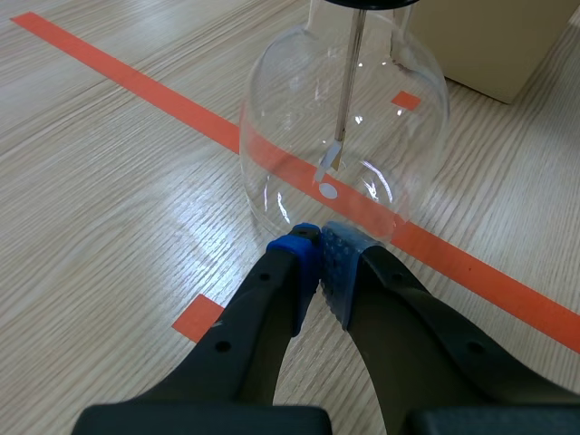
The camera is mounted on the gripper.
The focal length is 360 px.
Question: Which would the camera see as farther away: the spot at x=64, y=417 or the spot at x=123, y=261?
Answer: spot at x=123, y=261

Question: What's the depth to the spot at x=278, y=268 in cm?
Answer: 10

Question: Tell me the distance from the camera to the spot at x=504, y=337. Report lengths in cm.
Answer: 17

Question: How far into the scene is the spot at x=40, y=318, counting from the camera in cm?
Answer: 16

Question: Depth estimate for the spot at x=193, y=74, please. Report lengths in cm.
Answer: 27

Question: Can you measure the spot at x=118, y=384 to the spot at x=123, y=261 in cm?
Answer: 6

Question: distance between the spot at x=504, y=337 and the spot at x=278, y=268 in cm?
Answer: 13

